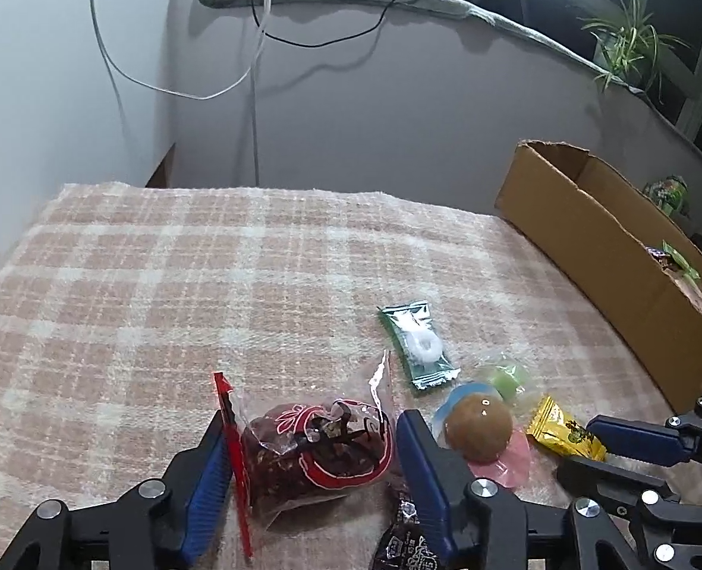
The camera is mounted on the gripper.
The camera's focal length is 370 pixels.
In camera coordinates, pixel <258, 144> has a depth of 60.4 centimetres.
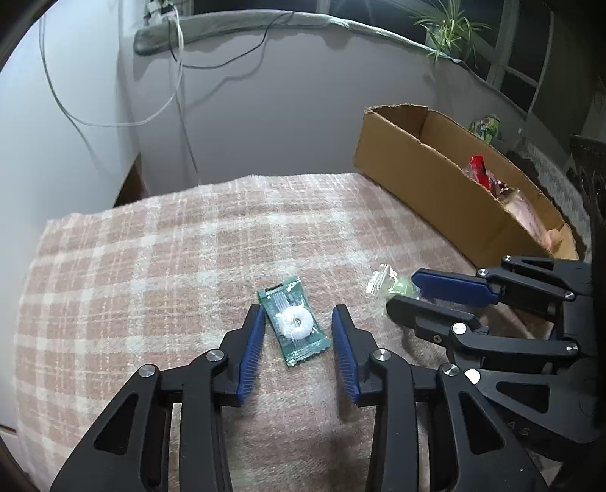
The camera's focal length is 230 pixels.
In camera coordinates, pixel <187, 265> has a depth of 13.5 centimetres.
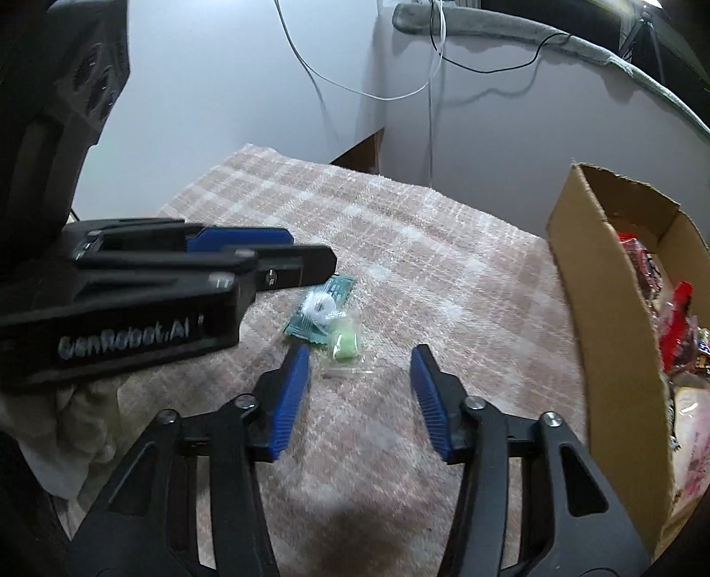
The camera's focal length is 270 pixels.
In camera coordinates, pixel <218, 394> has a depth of 12.2 centimetres.
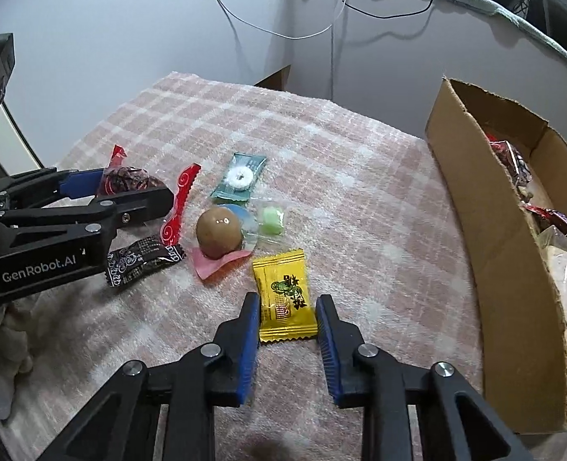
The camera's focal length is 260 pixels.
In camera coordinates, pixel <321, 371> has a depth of 10.8 centimetres.
